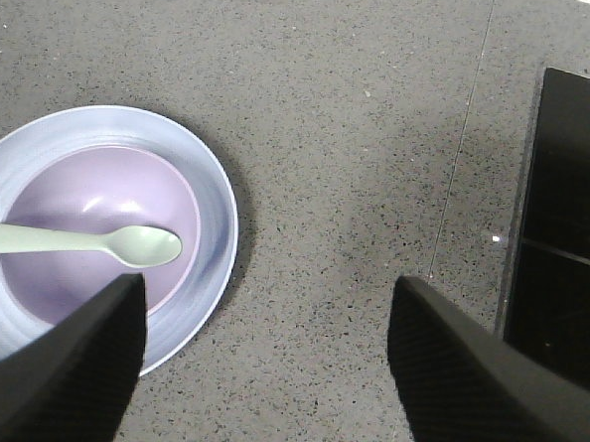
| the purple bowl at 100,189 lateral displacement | left: 13 cm |
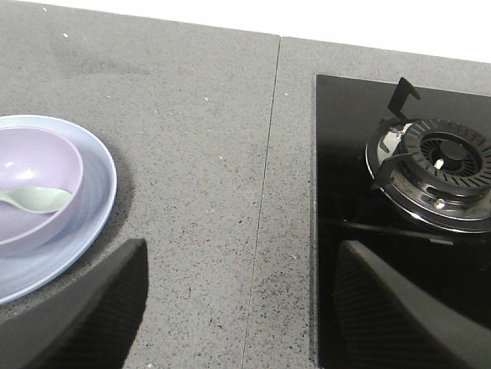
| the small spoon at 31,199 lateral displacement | left: 20 cm |
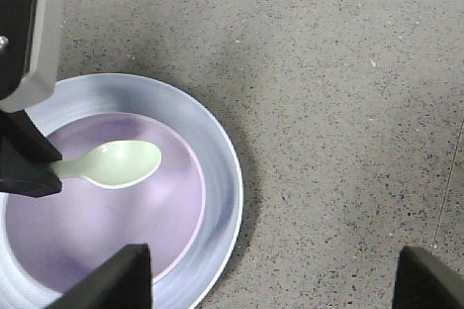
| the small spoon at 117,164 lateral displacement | left: 10 cm |
